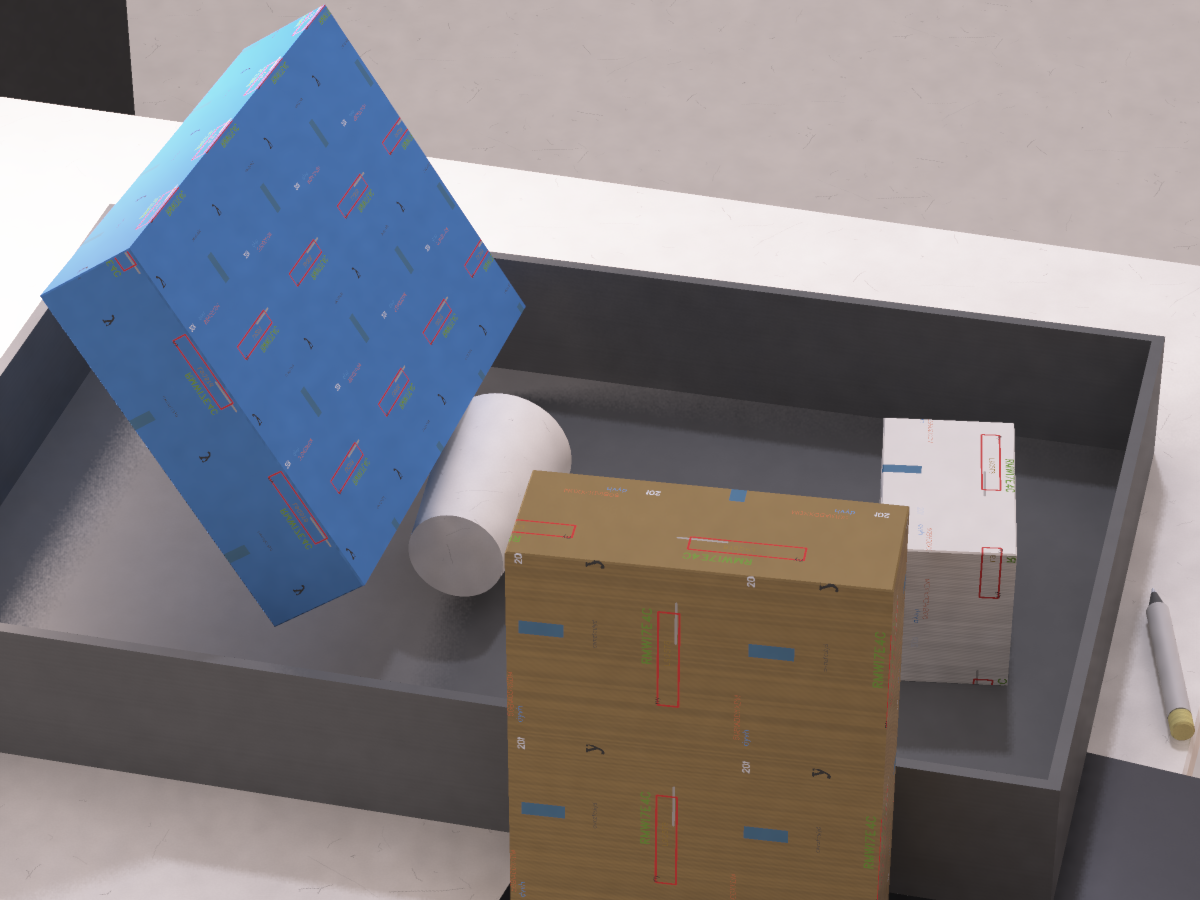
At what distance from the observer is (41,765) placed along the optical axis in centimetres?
185.7

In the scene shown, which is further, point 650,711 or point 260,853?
point 260,853

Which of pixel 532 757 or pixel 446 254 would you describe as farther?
pixel 446 254

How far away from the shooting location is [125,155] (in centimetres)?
236.4

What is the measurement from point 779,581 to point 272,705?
32.0 cm

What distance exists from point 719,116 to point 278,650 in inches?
92.62

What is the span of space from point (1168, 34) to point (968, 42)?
9.16 inches

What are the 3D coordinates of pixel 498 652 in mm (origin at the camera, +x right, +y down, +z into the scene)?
(-51, 103, 1928)

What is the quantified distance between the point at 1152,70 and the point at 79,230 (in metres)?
2.25

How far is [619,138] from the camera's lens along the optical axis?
417.4 centimetres

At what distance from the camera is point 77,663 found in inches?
71.72

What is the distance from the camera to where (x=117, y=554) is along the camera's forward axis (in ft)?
6.56

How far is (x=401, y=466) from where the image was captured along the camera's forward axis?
1.91m

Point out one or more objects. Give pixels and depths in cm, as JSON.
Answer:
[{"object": "box", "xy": [955, 545], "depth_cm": 186.6}]

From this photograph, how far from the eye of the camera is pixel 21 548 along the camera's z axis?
200.5cm

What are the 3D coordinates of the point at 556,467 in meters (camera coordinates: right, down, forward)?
(-0.023, 0.009, 1.989)

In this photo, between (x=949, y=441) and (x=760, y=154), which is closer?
(x=949, y=441)

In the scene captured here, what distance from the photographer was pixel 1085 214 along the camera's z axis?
403.6cm
